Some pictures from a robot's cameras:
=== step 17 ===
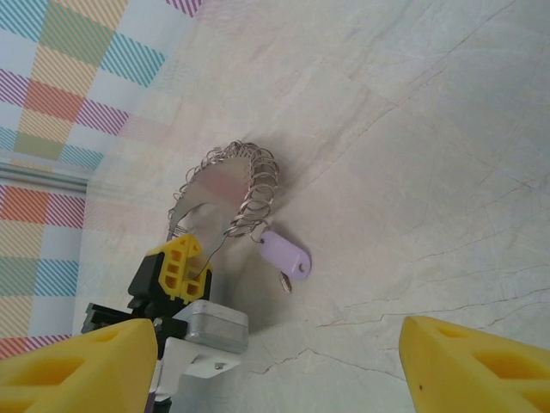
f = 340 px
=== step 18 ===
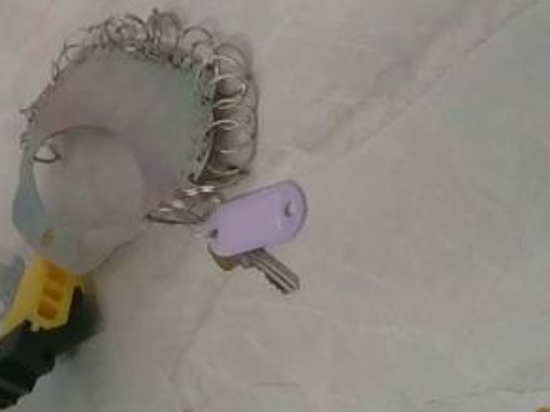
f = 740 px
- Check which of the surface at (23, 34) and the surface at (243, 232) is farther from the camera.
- the surface at (23, 34)
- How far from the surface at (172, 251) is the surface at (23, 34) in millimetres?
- 257mm
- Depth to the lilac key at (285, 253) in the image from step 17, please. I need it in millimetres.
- 243mm
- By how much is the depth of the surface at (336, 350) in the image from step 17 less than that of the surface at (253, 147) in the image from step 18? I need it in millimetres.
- 100mm
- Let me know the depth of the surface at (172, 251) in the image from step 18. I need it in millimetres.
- 329mm
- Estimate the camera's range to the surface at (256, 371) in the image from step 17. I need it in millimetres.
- 256mm
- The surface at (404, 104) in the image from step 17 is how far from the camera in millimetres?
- 197mm
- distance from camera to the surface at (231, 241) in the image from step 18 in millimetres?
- 303mm
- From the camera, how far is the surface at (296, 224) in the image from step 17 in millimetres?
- 250mm
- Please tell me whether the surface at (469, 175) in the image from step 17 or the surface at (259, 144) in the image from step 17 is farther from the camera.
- the surface at (259, 144) in the image from step 17
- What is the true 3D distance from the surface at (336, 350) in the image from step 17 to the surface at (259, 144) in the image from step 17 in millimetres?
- 181mm
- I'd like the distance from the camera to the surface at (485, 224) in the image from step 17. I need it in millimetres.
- 154mm
